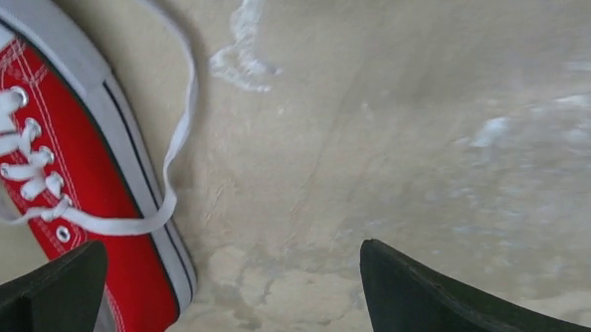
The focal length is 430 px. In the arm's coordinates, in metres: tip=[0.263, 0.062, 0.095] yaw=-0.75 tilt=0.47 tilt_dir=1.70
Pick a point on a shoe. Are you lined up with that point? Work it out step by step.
Shoe: pixel (19, 68)
Going straight down, the gripper lands at: (295, 142)
Error right in the image ~ -0.123 m
Error up in the image ~ 0.036 m
Image right, in the arm's axes = (cos(yaw), sin(yaw)) = (cos(-0.75), sin(-0.75)) = (0.732, -0.682)
Image up, in the arm's axes = (-sin(yaw), cos(yaw)) = (0.682, 0.732)
Move = error right * image right + error up * image up = -0.123 * (0.732, -0.682) + 0.036 * (0.682, 0.732) = (-0.065, 0.110) m
Target = tip + move = (0.263, 0.062) + (-0.065, 0.110) = (0.198, 0.172) m
Distance to move = sqrt((-0.065)**2 + 0.110**2) = 0.128 m
Lined up (within 0.02 m)? 0.128 >= 0.02, so no
